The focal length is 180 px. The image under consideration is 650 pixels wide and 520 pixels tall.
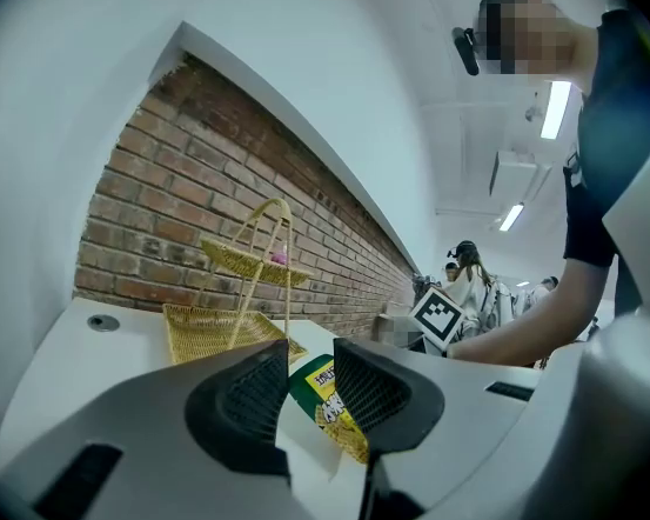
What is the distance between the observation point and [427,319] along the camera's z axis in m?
0.22

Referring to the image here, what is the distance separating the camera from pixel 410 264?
7.500 ft

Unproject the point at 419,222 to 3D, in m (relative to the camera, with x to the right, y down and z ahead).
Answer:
(1.130, -0.436, 1.993)

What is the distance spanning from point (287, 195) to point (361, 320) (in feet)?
3.95

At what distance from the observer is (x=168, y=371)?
51 millimetres

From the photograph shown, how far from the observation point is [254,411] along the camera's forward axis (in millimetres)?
65

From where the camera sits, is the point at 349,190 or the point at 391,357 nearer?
the point at 391,357

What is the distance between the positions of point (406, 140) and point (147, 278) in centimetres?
178.8

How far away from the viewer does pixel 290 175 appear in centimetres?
64.9

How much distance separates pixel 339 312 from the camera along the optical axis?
44.67 inches

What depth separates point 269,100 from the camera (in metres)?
0.41

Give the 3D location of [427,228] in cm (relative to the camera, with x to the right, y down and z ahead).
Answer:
(160.8, -47.8, 258.8)

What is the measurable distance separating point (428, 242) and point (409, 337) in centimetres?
319.5

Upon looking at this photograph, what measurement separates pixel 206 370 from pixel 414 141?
2.04 metres

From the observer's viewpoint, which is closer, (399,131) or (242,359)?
(242,359)

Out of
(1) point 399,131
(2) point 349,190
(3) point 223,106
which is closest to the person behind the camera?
(3) point 223,106

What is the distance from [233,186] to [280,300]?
0.48 m

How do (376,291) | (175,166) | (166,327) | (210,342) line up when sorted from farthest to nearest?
1. (376,291)
2. (175,166)
3. (210,342)
4. (166,327)

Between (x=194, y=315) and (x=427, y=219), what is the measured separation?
2921mm

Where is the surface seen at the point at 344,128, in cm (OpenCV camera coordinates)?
(8.9, -53.0, 62.0)

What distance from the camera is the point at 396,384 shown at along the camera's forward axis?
5.9 cm

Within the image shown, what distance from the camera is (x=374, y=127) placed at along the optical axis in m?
0.81

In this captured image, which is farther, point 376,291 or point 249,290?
point 376,291
